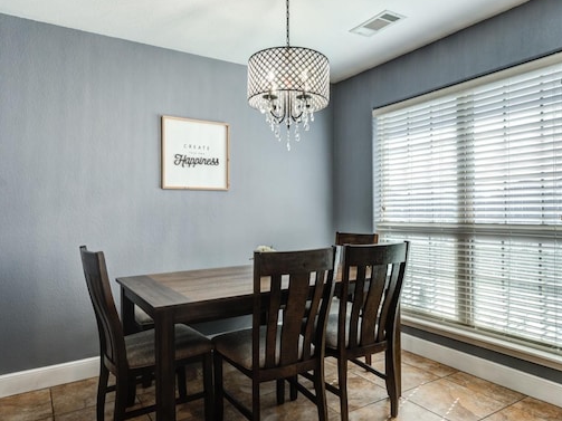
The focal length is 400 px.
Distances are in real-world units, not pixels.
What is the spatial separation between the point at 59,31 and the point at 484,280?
3448mm

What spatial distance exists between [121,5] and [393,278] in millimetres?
2368

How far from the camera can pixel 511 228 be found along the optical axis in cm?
267

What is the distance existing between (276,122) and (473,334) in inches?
79.8

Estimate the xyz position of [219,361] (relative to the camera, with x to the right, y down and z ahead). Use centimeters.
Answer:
(-35, 86, 230)

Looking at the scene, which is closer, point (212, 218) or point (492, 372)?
point (492, 372)

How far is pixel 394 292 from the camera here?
2251mm

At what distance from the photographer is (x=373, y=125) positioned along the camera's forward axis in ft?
12.2

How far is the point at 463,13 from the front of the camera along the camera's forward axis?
8.92 feet

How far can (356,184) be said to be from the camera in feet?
12.7

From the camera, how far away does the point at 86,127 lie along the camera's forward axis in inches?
114

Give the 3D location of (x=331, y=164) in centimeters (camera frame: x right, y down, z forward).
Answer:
(52, -47, 414)

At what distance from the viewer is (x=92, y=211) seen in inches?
114

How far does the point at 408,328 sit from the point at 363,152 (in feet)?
5.33

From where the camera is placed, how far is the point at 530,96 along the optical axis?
2570 millimetres

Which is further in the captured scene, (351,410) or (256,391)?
(351,410)

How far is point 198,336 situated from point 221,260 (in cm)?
131

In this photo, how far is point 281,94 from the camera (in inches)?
95.2

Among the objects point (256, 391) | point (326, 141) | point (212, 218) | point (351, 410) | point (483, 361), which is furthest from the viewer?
point (326, 141)

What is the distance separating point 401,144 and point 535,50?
1170mm

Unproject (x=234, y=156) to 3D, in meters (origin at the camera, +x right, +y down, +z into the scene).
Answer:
(-0.41, -0.47, 3.52)

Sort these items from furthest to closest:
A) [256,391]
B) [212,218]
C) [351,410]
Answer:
[212,218] → [351,410] → [256,391]

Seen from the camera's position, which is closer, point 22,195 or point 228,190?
point 22,195
